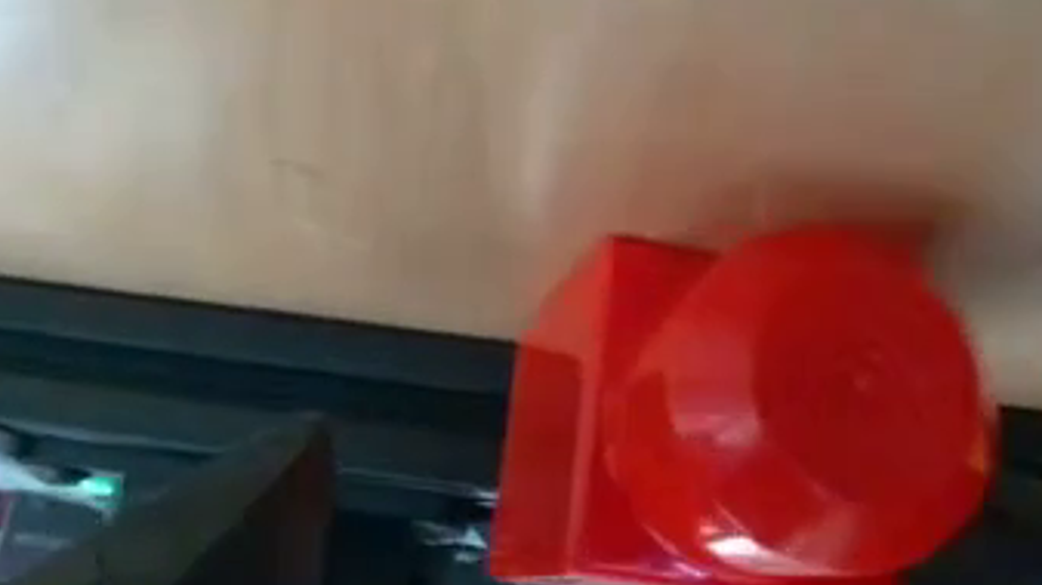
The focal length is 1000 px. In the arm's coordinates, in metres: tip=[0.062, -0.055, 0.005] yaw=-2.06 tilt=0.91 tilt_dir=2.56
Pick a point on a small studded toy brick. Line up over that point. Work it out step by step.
Small studded toy brick: at (741, 432)
Where the gripper would land: (605, 313)
Error right in the picture ≈ 0.007 m
Error up in the picture ≈ 0.040 m (measured in the arm's xy plane; from this camera angle, the point appears below the landing spot)
Picture right, in the arm's axes = (cos(yaw), sin(yaw)) = (cos(-2.06), sin(-2.06)) = (-0.470, -0.883)
Picture up, in the arm's axes = (-sin(yaw), cos(yaw)) = (0.883, -0.470)
Move = error right × picture right + error up × picture up = 0.007 × (-0.470, -0.883) + 0.040 × (0.883, -0.470) = (0.032, -0.025) m
Goal = tip + move = (0.062, -0.055) + (0.032, -0.025) = (0.094, -0.080) m
Distance to move = √(0.032² + (-0.025)²) = 0.041 m
Lined up before moving (within 0.02 m)? 0.041 ≥ 0.02, so no
